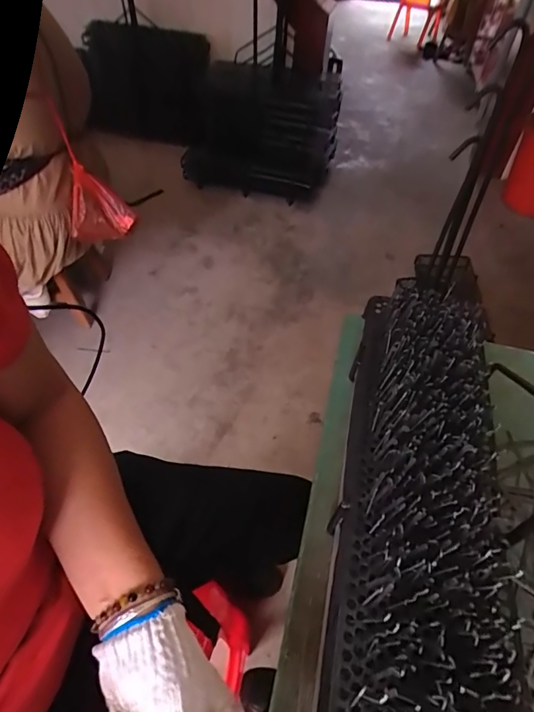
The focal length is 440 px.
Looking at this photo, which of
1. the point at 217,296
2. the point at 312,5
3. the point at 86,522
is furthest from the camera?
the point at 312,5

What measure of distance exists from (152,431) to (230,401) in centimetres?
25.0

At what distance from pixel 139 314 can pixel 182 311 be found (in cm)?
17.3

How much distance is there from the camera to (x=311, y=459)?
1.22 m

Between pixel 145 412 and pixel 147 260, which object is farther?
pixel 147 260

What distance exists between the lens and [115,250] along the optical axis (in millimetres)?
1810

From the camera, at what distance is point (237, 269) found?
1.86 meters

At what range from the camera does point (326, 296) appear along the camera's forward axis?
1677 millimetres

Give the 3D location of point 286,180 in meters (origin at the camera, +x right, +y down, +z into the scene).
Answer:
(0.092, -0.832, 2.076)

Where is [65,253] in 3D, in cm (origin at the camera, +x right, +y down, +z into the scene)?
(-58.1, -29.6, 126.3)

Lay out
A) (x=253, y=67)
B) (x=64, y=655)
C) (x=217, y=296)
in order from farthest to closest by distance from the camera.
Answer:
(x=253, y=67)
(x=217, y=296)
(x=64, y=655)

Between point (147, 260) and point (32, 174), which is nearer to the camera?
point (32, 174)

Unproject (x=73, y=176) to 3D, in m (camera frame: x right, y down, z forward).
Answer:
(-0.510, -0.473, 1.155)

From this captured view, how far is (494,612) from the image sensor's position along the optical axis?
319 millimetres

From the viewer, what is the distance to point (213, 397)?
4.329 feet

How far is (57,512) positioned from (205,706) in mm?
170

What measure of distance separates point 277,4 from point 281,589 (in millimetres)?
2563

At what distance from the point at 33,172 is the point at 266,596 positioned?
114.8 centimetres

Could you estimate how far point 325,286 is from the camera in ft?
5.61

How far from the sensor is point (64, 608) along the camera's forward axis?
378mm

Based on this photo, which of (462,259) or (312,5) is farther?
(312,5)

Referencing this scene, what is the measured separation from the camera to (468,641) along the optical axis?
1.041ft

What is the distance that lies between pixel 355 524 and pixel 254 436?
0.89 meters
